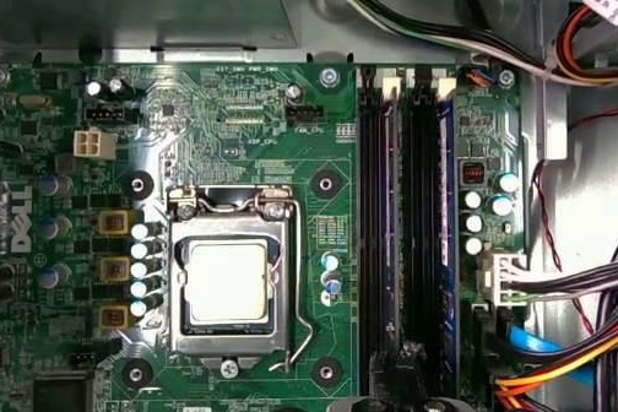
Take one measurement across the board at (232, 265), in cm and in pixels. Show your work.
Physical size ≈ 13.5 cm
Edge pixels: (15, 267), (355, 265)
Size in the image = √((355 - 15)² + (267 - 265)²) = 340 px
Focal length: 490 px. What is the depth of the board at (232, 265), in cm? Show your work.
Distance = focal length × physical size / size in the image = 490 × 13.5 / 340 = 19.5 cm
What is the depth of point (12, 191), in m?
0.192
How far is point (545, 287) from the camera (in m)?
0.161
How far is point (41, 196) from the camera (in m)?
0.192
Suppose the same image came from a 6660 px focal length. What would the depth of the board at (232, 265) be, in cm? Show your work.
Distance = focal length × physical size / size in the image = 6660 × 13.5 / 340 = 264.4 cm
